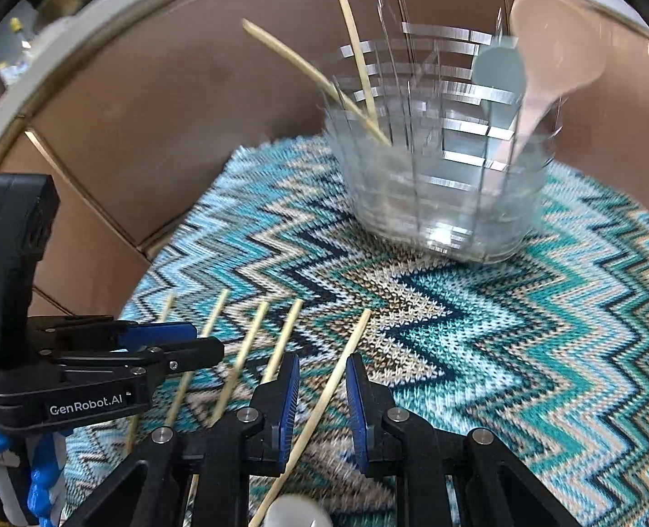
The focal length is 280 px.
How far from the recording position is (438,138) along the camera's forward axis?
0.128 m

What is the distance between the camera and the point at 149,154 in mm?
325

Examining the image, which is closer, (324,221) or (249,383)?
(249,383)

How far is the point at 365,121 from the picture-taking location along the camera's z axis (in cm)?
14.7

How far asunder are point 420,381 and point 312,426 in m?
0.071

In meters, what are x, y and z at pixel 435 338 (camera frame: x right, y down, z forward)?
(0.071, 0.047, 0.163)

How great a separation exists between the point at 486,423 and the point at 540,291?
10.1 centimetres

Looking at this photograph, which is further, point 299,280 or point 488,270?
point 299,280

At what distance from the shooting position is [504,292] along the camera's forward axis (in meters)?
0.166

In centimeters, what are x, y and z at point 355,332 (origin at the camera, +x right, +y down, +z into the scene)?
(2.0, 4.5, 17.7)

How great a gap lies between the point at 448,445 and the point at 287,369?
6.7cm

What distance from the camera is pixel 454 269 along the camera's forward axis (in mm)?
188

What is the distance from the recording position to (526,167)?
0.112 m

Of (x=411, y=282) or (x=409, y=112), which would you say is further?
(x=411, y=282)

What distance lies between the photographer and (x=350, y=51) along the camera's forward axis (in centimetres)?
14.2

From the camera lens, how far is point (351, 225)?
0.779 ft

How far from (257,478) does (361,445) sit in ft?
0.400
